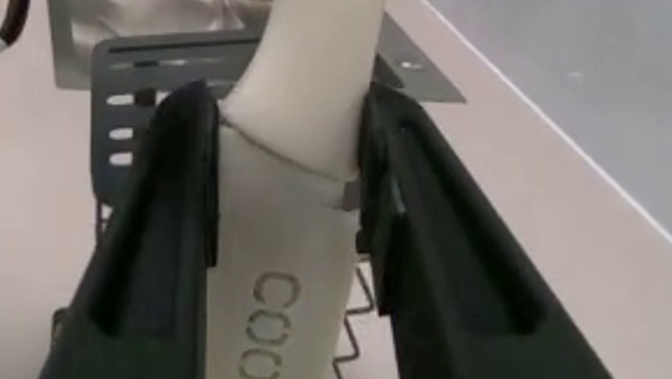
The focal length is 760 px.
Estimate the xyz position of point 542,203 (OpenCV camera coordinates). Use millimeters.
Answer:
(153, 9, 599)

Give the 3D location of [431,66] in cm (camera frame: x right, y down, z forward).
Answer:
(8.9, -11.9, 74.1)

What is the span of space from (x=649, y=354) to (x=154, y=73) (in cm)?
36.1

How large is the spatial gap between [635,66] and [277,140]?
0.731 meters

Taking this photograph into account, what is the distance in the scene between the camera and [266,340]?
13.0cm

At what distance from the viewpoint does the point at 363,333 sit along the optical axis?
0.471m

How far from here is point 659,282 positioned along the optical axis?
21.86 inches

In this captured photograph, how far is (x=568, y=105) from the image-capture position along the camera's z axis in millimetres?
821

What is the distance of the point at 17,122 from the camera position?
0.568 metres

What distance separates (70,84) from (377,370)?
35.5cm

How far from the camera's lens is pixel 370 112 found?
0.375 feet

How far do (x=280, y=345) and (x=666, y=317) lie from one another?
0.457 metres

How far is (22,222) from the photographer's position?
0.487m

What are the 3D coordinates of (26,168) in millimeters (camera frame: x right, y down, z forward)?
(-224, -15, 529)

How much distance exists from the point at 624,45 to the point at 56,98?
1.798 ft

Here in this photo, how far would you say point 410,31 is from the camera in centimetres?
80.4

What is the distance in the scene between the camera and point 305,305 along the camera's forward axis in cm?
12.8

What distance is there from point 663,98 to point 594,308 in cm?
30.5
